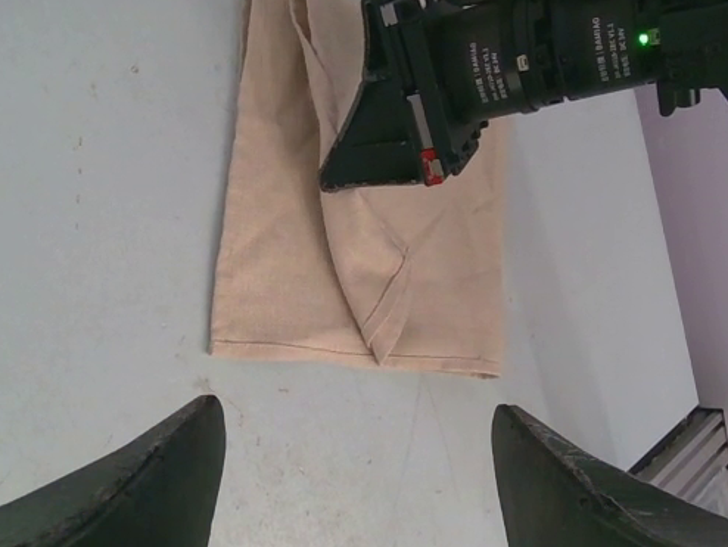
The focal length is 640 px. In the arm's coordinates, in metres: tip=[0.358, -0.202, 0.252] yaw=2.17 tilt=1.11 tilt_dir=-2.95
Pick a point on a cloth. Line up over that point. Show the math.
Cloth: at (358, 282)
Going straight down, the gripper lands at: (81, 406)
Offset right in the picture: about 0.186 m
Offset up in the picture: about 0.085 m
Picture right, in the arm's axes = (cos(yaw), sin(yaw)) = (cos(2.17), sin(2.17)) = (-0.564, 0.826)
Picture up, in the arm's axes = (-sin(yaw), cos(yaw)) = (-0.826, -0.564)
Move = offset right * picture right + offset up * picture up = 0.186 * (-0.564, 0.826) + 0.085 * (-0.826, -0.564) = (-0.175, 0.106) m
Goal = tip + move = (0.358, -0.202) + (-0.175, 0.106) = (0.183, -0.096) m
Length of the move = sqrt((-0.175)^2 + 0.106^2) = 0.205 m
Lined up to begin with (within 0.02 m)? 0.205 >= 0.02, so no
